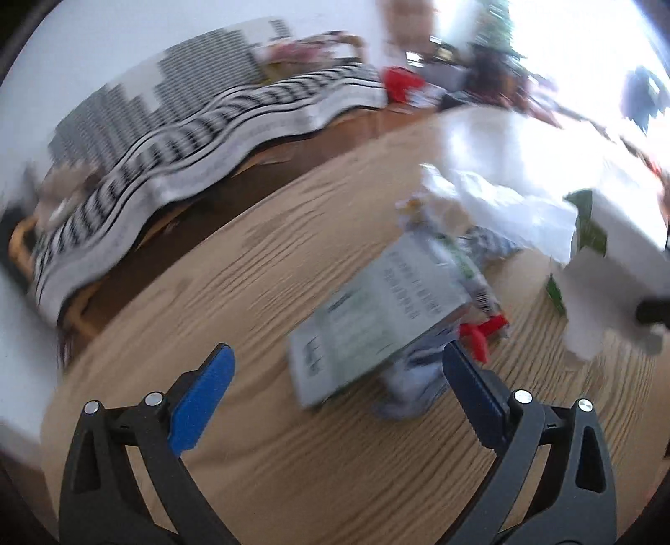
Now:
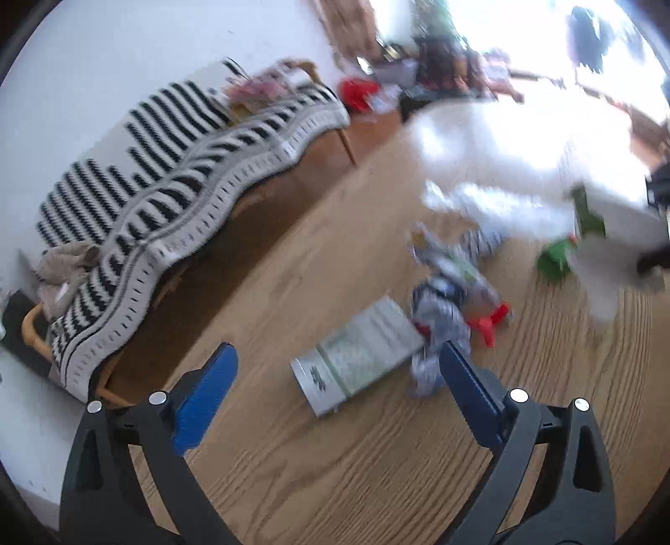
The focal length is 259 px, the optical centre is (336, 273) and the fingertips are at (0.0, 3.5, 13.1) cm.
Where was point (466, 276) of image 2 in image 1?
[464, 269]
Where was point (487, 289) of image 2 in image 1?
[486, 292]
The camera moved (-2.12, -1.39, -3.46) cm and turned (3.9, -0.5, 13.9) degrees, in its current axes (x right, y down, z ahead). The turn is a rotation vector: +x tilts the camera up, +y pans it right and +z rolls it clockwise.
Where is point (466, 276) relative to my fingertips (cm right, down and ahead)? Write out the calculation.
Same point in image 1: (464, 269)
Lens distortion: too large to triangulate
Estimated depth ~ 17.7 cm
Right of the camera ~ 9.7 cm
Down from the camera ~ 0.3 cm
Offset = (right, down, depth) - fingertips = (9.7, 0.3, 17.7) - (0.0, 3.5, 13.1) = (9.7, -3.2, 4.6) cm
If I closed now, would that point be between the fingertips? no
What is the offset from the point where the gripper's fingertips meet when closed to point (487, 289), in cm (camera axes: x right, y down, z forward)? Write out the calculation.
Same point in image 1: (486, 292)
Lens distortion: too large to triangulate
Estimated depth ~ 17.2 cm
Right of the camera ~ 11.5 cm
Down from the camera ~ 1.2 cm
Offset = (right, down, depth) - fingertips = (11.5, 1.2, 17.2) - (0.0, 3.5, 13.1) = (11.5, -2.3, 4.1) cm
If I closed now, would that point be between the fingertips? no
